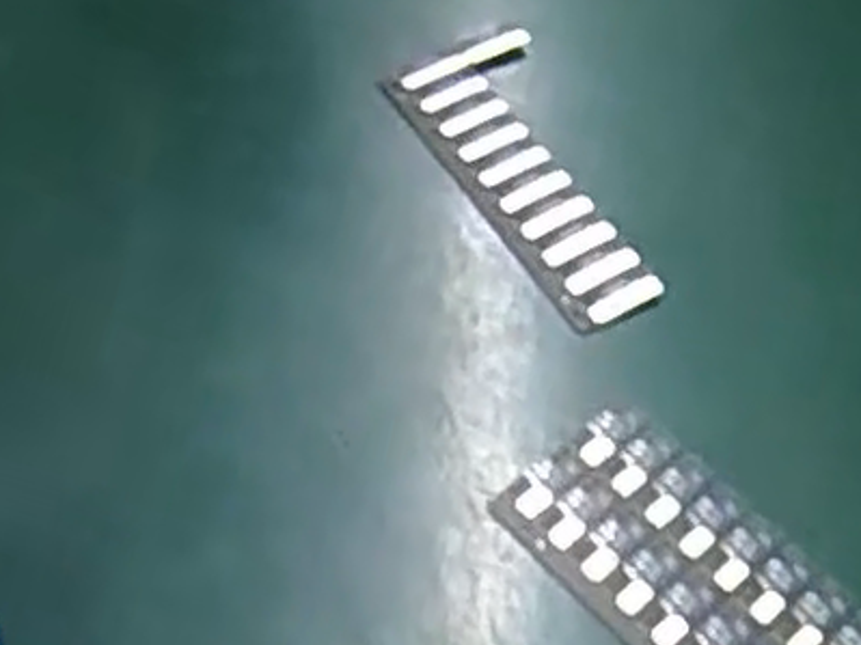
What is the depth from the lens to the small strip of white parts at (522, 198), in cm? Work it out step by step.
Opposite edges: (448, 49), (603, 331)
True size parallel to the image plane ≈ 8.3 cm
Size in the image = √((603 − 448)² + (331 − 49)²) = 322 px
Focal length ≈ 1550 px
Distance = focal length × true size / size in the image = 1550 × 8.3 / 322 = 40.0 cm
